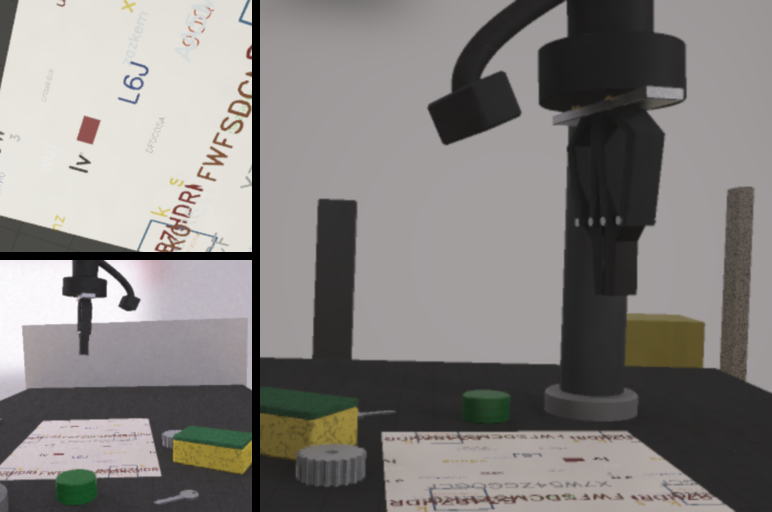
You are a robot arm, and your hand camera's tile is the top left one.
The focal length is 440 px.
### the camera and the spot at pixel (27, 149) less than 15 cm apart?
No.

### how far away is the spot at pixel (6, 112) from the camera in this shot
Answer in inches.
Approx. 9.0 in.

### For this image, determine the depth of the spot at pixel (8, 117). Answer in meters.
Approx. 0.229 m.

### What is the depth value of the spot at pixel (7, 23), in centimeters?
Approx. 20.8 cm.

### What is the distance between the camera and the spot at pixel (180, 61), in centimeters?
Approx. 21.9 cm.

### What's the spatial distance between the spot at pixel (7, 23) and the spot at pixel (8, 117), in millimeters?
Approx. 50 mm.

